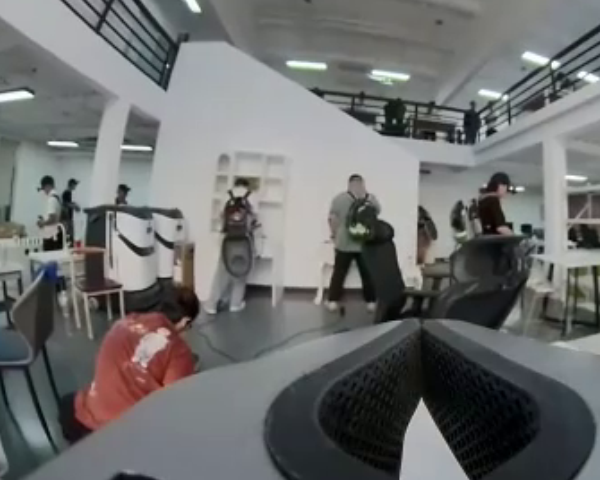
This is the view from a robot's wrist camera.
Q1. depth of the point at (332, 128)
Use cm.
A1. 361 centimetres.

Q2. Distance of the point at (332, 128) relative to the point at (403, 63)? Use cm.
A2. 467 centimetres.

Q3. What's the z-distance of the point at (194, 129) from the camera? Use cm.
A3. 381 centimetres.

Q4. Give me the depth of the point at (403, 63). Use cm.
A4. 608 centimetres.

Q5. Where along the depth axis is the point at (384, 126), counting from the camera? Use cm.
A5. 500 centimetres.

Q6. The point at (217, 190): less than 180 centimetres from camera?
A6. No.

